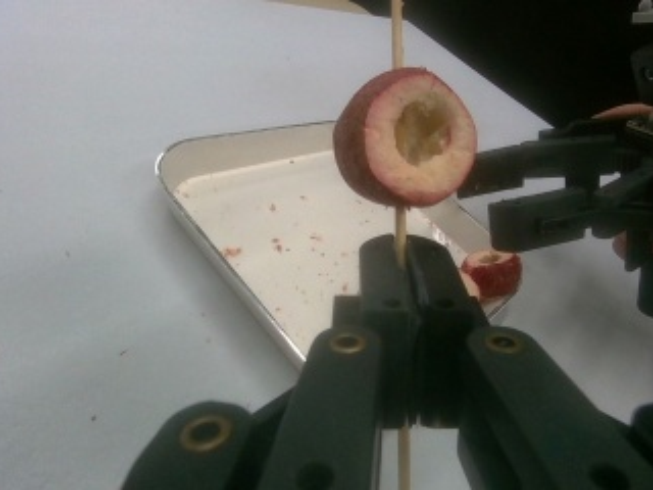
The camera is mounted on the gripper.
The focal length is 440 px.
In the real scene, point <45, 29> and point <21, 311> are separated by 20.1 cm, point to point.
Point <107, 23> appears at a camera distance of 30.0 cm.
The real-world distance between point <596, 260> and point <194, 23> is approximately 35.5 cm.
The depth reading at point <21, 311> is 14.9 cm.
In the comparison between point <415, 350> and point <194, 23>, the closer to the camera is point <415, 350>.
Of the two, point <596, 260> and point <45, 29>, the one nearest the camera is point <45, 29>.
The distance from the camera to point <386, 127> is 8.5 cm.
